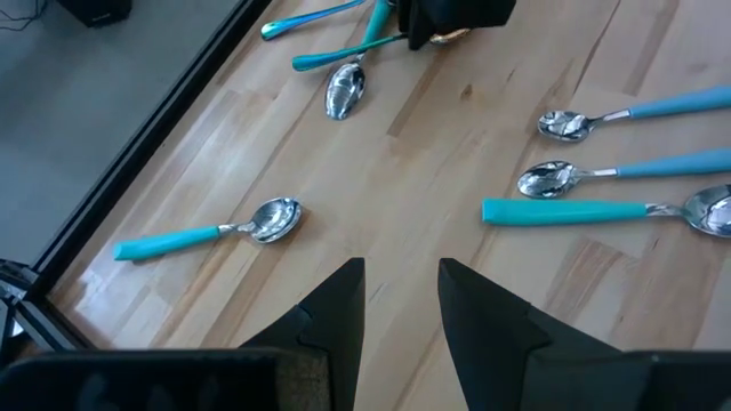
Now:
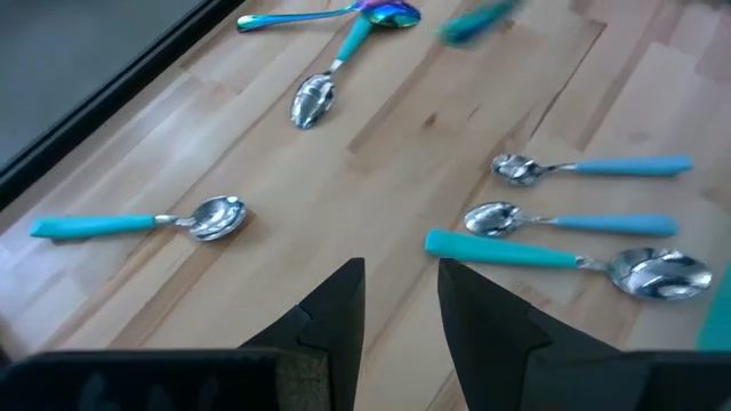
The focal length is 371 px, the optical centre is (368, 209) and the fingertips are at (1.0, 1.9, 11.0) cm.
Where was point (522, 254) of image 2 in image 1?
[584, 211]
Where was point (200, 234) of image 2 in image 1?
[262, 237]
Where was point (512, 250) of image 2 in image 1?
[573, 208]
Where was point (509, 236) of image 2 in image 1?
[568, 195]
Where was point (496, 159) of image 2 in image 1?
[542, 118]
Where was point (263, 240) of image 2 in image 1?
[320, 235]
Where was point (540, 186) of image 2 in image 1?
[594, 138]
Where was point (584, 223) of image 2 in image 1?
[649, 169]
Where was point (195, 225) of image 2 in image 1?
[256, 229]
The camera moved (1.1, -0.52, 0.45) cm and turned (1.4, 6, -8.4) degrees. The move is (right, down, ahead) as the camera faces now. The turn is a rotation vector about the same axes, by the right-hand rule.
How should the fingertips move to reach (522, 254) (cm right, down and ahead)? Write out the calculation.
Same point in image 1: (584, 211)
Lens distortion: small, but the shift is too small to rely on once the turn is undone
Depth by eye ≈ 27.6 cm
Right of the camera = (x - centre x) * depth / focal length = (522 - 368) * 27.6 / 371 = 11.5 cm
Down from the camera = (y - centre y) * depth / focal length = (254 - 209) * 27.6 / 371 = 3.3 cm
From the fingertips = (right, down, depth) - fingertips = (11.5, 3.3, 27.6) - (1.0, 1.9, 11.0) = (10.5, 1.4, 16.6) cm
Would the fingertips close on that exact spot? no
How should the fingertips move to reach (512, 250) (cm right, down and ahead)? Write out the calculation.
Same point in image 1: (573, 208)
Lens distortion: small, but the shift is too small to rely on once the turn is undone
Depth by eye ≈ 27.8 cm
Right of the camera = (x - centre x) * depth / focal length = (512 - 368) * 27.8 / 371 = 10.8 cm
Down from the camera = (y - centre y) * depth / focal length = (250 - 209) * 27.8 / 371 = 3.1 cm
From the fingertips = (right, down, depth) - fingertips = (10.8, 3.1, 27.8) - (1.0, 1.9, 11.0) = (9.8, 1.2, 16.8) cm
Would the fingertips close on that exact spot? no
